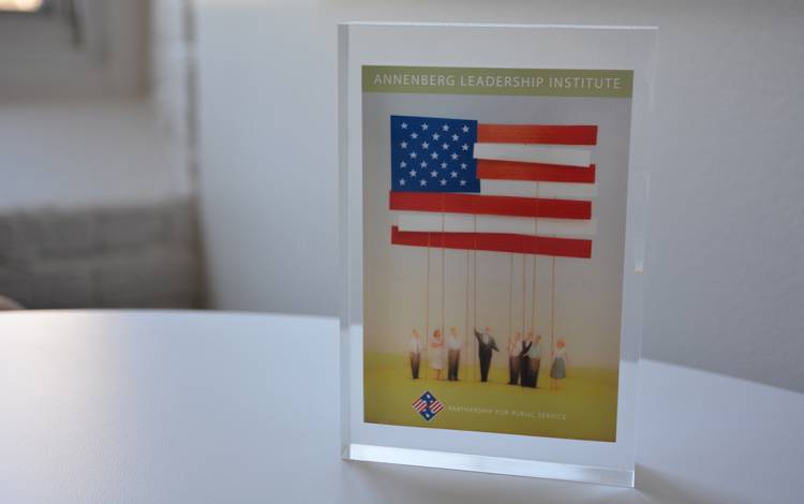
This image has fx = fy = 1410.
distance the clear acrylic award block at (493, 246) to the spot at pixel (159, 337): 24.4 cm.
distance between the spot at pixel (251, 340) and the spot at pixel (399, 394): 16.8 cm.
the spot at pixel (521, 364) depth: 56.4 cm.
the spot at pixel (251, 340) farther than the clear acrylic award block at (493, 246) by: 16.1 cm.
